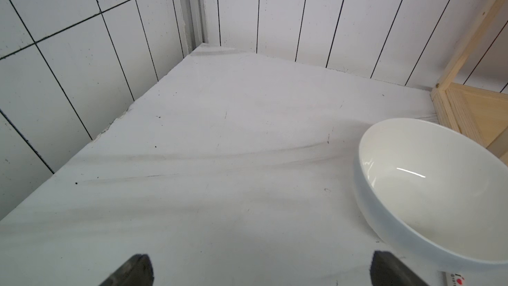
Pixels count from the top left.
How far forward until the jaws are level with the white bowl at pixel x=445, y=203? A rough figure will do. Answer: Around 9 centimeters
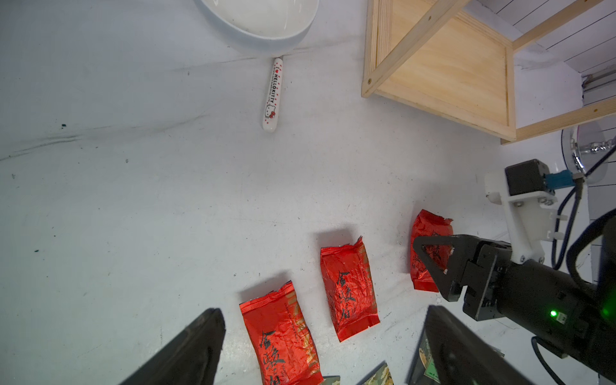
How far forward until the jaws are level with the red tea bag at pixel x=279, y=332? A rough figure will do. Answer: Around 7 centimeters
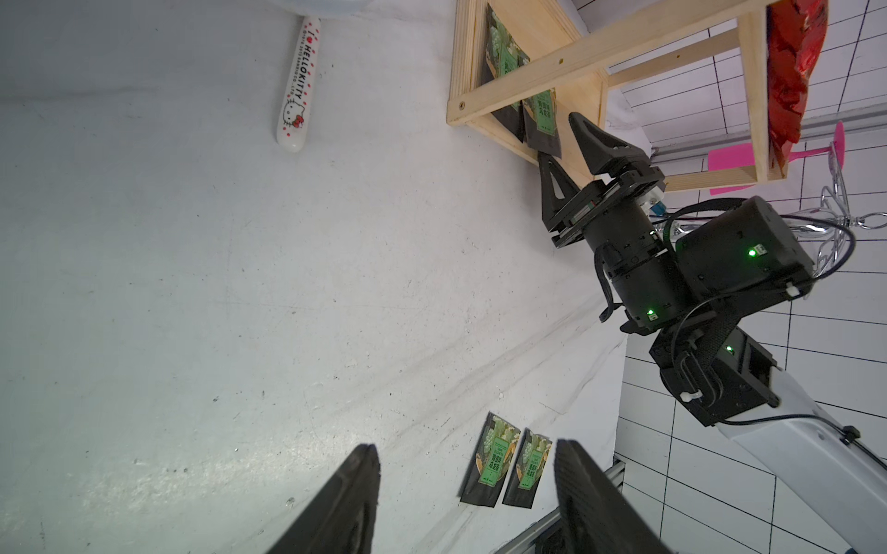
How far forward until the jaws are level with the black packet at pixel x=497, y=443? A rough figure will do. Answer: Around 19 centimeters
